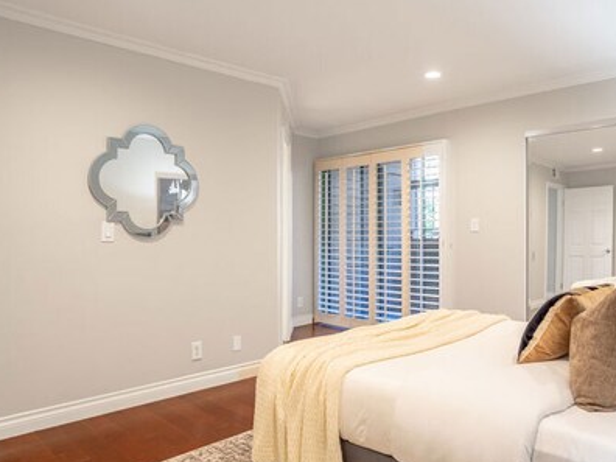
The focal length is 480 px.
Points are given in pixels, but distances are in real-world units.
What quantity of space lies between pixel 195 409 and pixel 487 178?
10.5 feet

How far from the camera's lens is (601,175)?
380cm

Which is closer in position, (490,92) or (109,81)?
(109,81)

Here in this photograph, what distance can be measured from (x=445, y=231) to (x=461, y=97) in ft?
4.23

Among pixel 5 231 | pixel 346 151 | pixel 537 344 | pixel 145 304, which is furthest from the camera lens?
pixel 346 151

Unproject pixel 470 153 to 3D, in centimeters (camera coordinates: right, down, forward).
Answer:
(157, -75, 458)

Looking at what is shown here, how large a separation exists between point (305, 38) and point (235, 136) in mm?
1010

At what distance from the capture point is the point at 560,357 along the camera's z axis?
6.64 feet

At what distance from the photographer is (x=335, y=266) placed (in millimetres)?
5863

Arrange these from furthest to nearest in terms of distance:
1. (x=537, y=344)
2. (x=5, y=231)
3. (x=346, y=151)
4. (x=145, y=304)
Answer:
(x=346, y=151) → (x=145, y=304) → (x=5, y=231) → (x=537, y=344)

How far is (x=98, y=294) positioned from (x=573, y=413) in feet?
9.13

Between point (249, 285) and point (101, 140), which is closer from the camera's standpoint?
point (101, 140)

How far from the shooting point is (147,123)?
134 inches

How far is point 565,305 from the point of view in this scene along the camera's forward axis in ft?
6.43

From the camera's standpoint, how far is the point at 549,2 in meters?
2.67

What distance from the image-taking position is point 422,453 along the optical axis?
1684 millimetres

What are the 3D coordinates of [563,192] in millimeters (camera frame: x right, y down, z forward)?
(2179, -331, 4014)

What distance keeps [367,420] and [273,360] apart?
1.85 ft

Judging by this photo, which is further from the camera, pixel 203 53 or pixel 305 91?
pixel 305 91

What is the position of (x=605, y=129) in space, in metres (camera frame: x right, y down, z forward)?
(2.36, -0.80, 3.72)

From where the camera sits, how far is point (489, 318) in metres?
3.01

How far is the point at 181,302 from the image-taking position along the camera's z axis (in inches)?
140

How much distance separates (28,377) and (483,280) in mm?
3652
